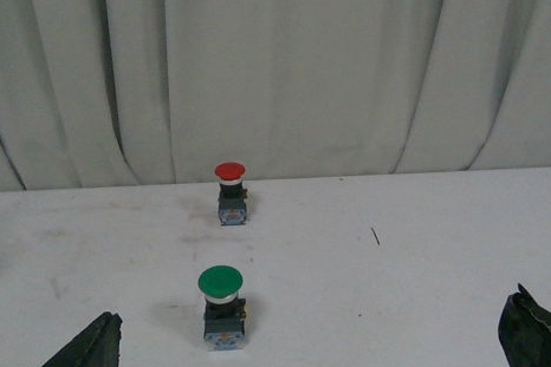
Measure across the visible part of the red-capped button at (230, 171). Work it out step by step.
Physical span ≈ 3.6 cm
Opposite edges: (215, 171), (245, 171)
Span in the image = 245 − 215 = 30 px
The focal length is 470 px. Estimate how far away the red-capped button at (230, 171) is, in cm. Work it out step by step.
Distance from the camera = focal length × physical span / span in the image = 470 × 3.6 / 30 = 56.4 cm
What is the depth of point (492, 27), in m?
0.576
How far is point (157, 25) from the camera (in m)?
0.577
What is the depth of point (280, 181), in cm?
71.1
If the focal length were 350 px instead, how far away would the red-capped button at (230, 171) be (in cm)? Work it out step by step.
Distance from the camera = focal length × physical span / span in the image = 350 × 3.6 / 30 = 42.0 cm
